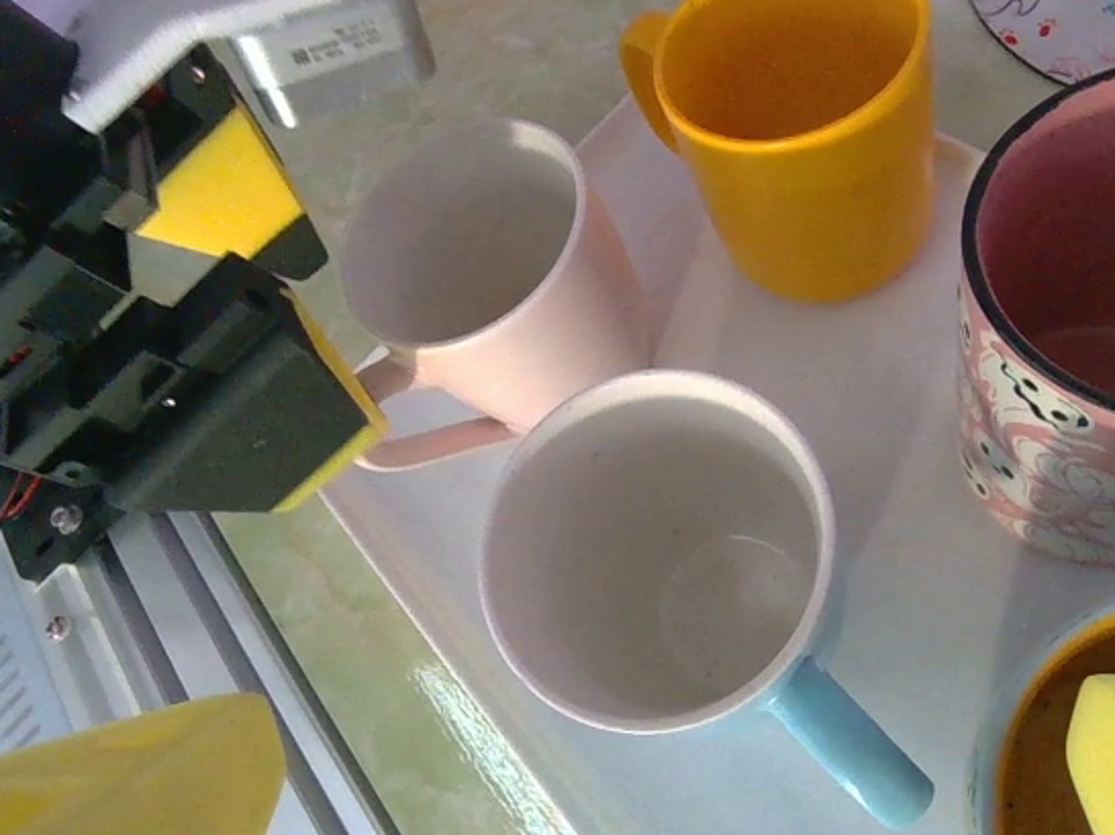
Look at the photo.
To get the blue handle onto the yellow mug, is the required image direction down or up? up
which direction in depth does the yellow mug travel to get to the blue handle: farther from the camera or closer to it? closer
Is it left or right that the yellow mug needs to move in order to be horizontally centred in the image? left
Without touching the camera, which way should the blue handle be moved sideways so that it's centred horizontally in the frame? left
